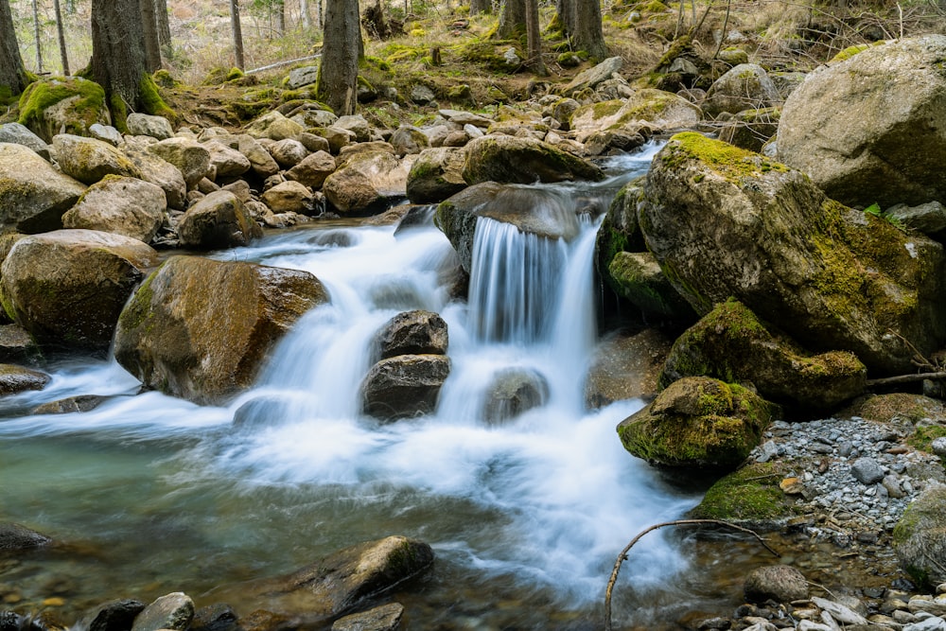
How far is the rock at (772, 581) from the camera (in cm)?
298.0
